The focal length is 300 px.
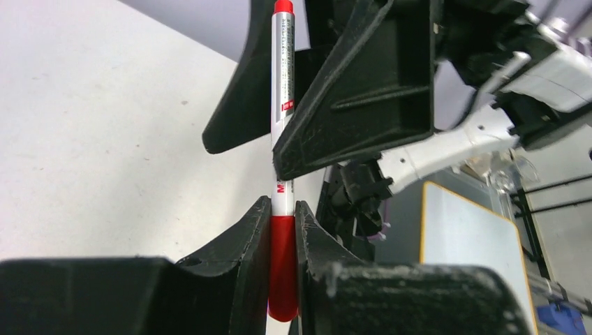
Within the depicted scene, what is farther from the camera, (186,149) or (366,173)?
(186,149)

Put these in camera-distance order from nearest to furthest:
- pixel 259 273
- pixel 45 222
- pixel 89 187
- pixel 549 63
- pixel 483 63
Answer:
pixel 259 273
pixel 483 63
pixel 549 63
pixel 45 222
pixel 89 187

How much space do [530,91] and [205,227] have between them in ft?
1.52

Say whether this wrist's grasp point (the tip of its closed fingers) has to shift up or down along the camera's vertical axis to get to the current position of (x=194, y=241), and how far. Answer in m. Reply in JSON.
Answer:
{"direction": "down", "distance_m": 0.092}

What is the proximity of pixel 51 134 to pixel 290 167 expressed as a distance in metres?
0.50

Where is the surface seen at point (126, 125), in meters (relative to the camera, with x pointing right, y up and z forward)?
(-0.286, 0.077, 0.513)

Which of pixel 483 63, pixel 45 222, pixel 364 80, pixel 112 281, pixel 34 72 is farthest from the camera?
pixel 34 72

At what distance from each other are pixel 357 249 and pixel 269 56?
47.1cm

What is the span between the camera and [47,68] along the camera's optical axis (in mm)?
506

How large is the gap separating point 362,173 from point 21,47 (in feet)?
2.01

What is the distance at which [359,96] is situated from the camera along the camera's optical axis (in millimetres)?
129

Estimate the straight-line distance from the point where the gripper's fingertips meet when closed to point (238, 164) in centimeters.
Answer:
43.0

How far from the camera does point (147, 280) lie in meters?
0.03

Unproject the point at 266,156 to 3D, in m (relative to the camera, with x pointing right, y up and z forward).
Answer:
(-0.056, 0.029, 0.602)

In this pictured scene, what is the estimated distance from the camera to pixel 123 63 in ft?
1.88

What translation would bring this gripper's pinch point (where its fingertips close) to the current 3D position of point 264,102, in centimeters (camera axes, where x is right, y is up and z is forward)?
(-1.3, 6.0, 4.1)

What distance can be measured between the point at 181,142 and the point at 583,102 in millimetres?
582

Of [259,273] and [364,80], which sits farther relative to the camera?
[364,80]

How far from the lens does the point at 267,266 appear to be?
12.0 cm

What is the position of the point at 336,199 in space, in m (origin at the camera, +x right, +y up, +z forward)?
(0.079, -0.054, 0.572)

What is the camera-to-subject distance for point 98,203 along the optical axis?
0.44 meters

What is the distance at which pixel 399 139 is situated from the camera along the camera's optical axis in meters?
0.14

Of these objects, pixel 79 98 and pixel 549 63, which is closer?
pixel 549 63

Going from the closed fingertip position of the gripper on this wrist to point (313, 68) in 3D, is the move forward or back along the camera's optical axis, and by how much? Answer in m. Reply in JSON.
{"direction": "forward", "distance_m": 0.044}

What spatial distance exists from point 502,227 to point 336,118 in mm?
829

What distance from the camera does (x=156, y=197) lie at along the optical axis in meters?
0.47

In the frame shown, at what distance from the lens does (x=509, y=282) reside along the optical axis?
66.7 centimetres
